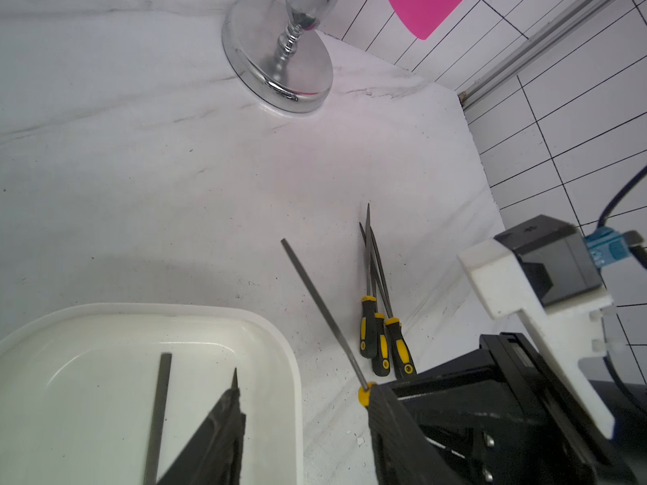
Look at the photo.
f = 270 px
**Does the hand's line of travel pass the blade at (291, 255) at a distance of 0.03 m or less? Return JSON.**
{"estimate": false}

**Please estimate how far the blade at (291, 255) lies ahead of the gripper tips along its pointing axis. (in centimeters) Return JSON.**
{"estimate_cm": 19}

